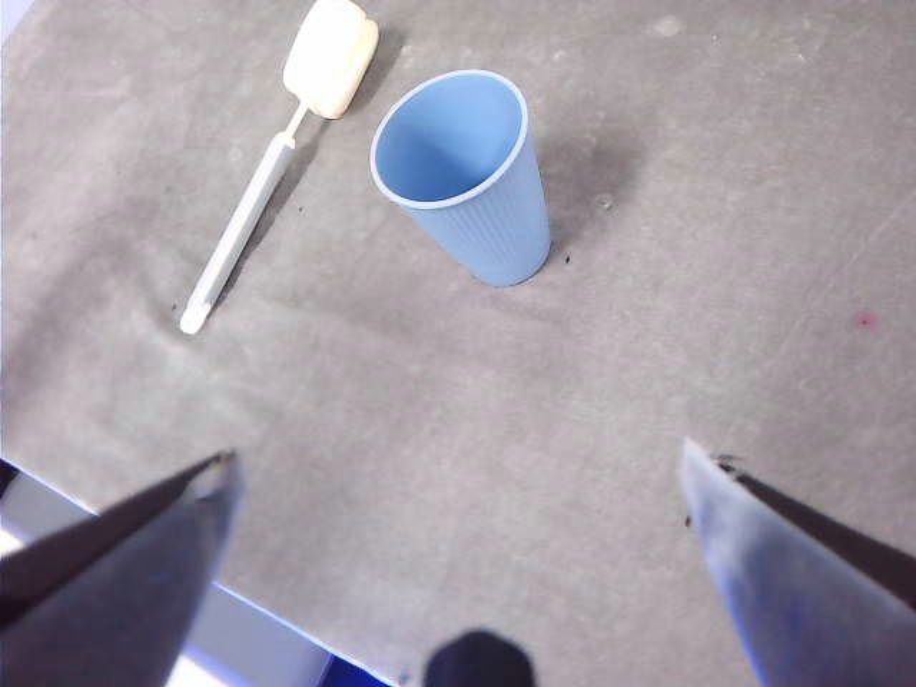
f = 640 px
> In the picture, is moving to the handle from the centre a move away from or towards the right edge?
away from
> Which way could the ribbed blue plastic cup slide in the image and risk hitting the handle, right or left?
left
